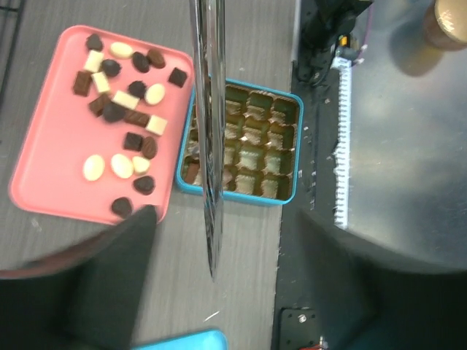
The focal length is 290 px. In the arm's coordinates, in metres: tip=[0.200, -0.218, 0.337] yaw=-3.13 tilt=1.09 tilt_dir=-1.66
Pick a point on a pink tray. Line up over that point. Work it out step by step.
Pink tray: at (49, 185)
Spot straight below the gripper: (191, 228)
Gap right in the picture ≈ -0.211 m
Gap up in the picture ≈ 0.062 m
Picture right, in the arm's axes = (cos(yaw), sin(yaw)) = (cos(-3.13), sin(-3.13)) = (-1.000, -0.012)
Picture up, in the arm's axes = (-sin(yaw), cos(yaw)) = (0.012, -1.000)
Move = gap right × picture right + gap up × picture up = -0.211 × (-1.000, -0.012) + 0.062 × (0.012, -1.000) = (0.212, -0.059) m
New position = tip + move = (0.200, -0.218) + (0.212, -0.059) = (0.412, -0.277) m
Length of the move = √(0.212² + (-0.059)²) = 0.220 m
Lined up already (within 0.02 m)? 0.220 ≥ 0.02, so no
